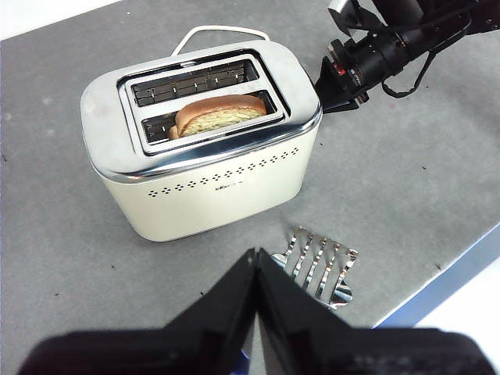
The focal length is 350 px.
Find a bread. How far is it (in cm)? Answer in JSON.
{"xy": [211, 113], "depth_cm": 34.7}
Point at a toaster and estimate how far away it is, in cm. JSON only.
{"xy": [183, 187], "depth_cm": 36.0}
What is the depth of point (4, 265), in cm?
46.7
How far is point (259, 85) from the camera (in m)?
0.387
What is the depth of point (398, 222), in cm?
51.4
